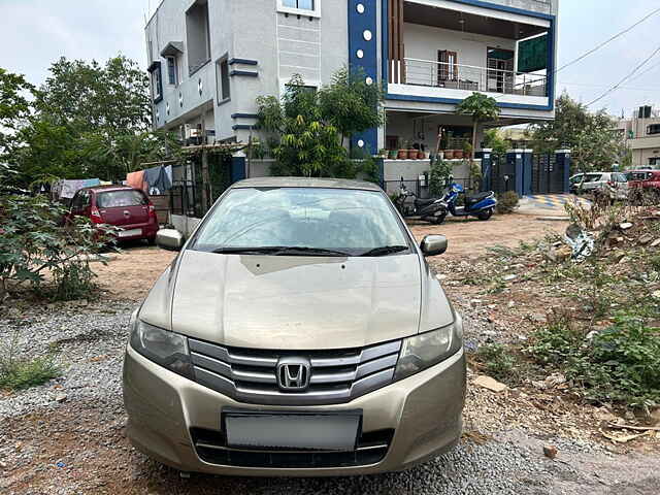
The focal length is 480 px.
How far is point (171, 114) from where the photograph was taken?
832 inches

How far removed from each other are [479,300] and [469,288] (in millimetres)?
683

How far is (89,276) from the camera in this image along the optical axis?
572 centimetres

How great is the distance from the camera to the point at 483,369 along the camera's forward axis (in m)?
3.67

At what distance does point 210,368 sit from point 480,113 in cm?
1764

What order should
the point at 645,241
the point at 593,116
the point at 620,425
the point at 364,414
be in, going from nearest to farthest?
the point at 364,414, the point at 620,425, the point at 645,241, the point at 593,116

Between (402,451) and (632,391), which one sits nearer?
(402,451)

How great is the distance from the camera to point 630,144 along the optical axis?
2019 inches

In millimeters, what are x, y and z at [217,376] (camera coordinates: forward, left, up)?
(1880, 443, -508)

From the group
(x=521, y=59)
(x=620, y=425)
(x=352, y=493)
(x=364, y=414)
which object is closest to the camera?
(x=364, y=414)

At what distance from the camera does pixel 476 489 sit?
2260mm

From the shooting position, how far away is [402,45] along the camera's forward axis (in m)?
16.9

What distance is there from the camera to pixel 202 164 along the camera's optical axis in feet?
40.4

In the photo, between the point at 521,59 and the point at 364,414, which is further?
the point at 521,59

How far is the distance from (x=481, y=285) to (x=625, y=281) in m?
1.65

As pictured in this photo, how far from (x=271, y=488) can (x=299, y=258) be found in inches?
45.9

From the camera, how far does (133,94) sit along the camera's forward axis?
26953mm

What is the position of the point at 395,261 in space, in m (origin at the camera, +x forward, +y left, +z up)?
(2.69, -0.37, -0.08)

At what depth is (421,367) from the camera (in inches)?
78.3

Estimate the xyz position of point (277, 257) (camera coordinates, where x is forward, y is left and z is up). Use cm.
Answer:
(271, 29, -6)

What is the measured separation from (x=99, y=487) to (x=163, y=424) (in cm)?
65

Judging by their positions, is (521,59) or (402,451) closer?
(402,451)

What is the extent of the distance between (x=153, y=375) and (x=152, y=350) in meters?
0.12
